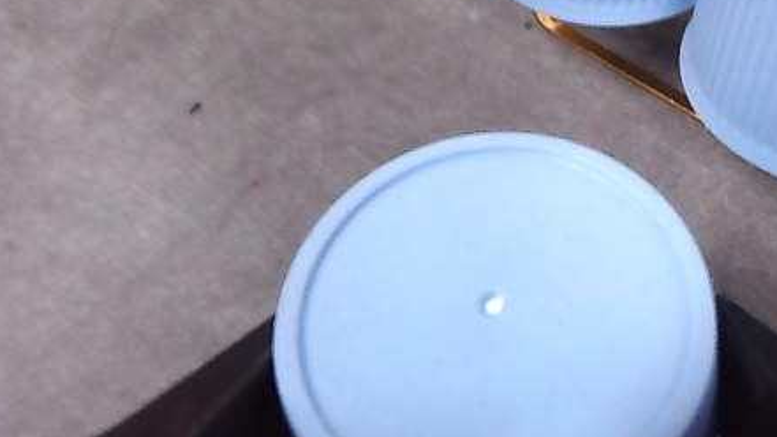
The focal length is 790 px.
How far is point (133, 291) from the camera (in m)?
0.242
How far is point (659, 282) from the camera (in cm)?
9.7
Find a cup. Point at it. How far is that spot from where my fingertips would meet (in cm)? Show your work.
Where the fingertips would meet: pixel (508, 331), depth ~ 12.3 cm
Cup: pixel (499, 328), depth ~ 9.5 cm
Forward = object depth - fingertip depth = 9.5 - 12.3 = -2.8 cm
Right of the fingertips ~ -0.1 cm
Down from the fingertips ~ -0.7 cm
Distance = sqrt(forward**2 + right**2 + down**2) = sqrt((-2.8)**2 + (-0.1)**2 + (-0.7)**2) = 2.9 cm
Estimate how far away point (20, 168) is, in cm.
27.4
